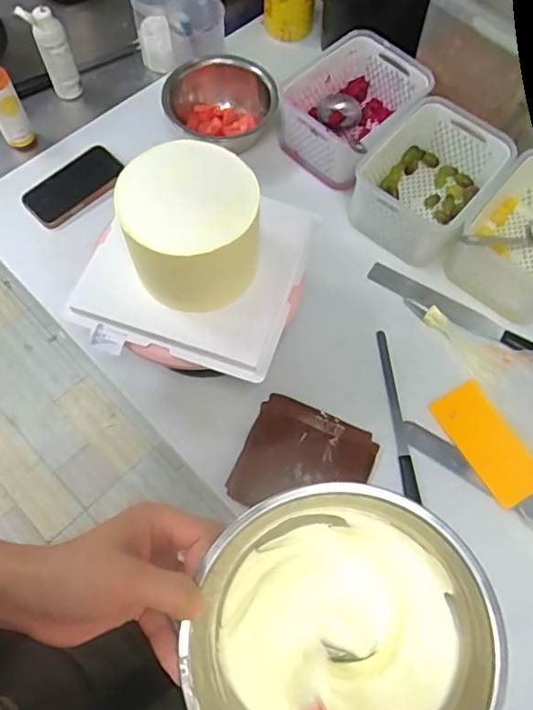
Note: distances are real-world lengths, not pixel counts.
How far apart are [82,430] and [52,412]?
9.7 cm

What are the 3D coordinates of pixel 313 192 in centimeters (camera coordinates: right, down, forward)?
(7.2, -25.0, 81.9)

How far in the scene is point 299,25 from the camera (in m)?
0.906

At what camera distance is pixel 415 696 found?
1.130 ft

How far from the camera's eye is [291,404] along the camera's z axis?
672 mm

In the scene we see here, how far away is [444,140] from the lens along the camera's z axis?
798 mm

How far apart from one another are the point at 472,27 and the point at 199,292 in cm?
50.2

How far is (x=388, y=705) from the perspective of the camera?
349 mm

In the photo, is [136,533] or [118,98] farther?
[118,98]

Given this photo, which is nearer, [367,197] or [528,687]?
[528,687]

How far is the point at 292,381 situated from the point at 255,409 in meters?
0.063

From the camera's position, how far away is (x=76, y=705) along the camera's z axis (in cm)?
38.7

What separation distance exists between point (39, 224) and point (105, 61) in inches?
13.64

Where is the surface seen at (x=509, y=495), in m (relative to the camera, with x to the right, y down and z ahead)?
(0.296, 0.172, 0.643)

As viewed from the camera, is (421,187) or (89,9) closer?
(421,187)

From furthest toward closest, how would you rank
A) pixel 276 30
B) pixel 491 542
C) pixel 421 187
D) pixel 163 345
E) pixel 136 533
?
pixel 276 30 > pixel 421 187 > pixel 491 542 > pixel 163 345 > pixel 136 533

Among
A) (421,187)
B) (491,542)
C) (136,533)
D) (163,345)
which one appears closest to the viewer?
(136,533)

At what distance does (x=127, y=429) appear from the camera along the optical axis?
1474 mm

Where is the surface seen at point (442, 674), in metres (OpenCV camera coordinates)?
(0.114, 0.207, 0.341)

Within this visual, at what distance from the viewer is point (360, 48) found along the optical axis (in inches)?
32.01

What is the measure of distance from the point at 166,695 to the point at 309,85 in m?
0.783

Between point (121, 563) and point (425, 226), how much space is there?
0.582 meters

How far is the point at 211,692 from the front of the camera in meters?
0.326
